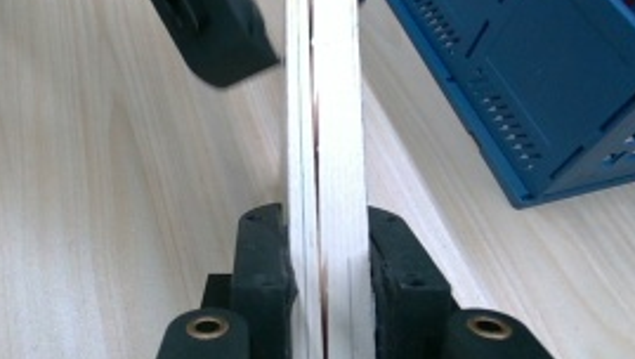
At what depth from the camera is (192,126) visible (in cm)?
25.6

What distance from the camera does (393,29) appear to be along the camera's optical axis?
32.9 centimetres

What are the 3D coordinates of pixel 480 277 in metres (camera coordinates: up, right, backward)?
(-0.045, 0.074, -0.241)

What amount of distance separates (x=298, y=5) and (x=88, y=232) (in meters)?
0.156

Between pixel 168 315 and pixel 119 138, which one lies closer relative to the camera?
pixel 168 315

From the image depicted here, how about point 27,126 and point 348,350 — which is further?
point 27,126

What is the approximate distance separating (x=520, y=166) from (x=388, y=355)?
0.715 ft

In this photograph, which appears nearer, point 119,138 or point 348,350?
point 348,350

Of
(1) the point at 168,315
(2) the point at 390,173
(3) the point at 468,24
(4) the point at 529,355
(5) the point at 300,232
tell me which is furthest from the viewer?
(3) the point at 468,24

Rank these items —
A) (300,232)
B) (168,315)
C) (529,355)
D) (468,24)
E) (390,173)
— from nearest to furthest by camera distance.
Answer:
(529,355) → (300,232) → (168,315) → (390,173) → (468,24)

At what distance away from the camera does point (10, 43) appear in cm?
26.3

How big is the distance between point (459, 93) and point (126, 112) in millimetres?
182

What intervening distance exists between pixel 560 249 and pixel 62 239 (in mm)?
232

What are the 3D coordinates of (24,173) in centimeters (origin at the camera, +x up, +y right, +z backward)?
(0.3, -13.3, -22.2)

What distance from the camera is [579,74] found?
230 mm

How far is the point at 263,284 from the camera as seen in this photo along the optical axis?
72 mm

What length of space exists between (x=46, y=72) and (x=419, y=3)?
0.715 feet

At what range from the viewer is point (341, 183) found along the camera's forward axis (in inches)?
3.47

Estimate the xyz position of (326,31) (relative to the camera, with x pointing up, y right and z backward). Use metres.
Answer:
(0.028, 0.001, -0.099)

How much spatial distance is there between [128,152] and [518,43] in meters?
0.193

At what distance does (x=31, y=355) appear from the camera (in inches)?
7.09

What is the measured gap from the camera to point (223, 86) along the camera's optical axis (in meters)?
0.139

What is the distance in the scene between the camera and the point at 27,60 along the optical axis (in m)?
0.258
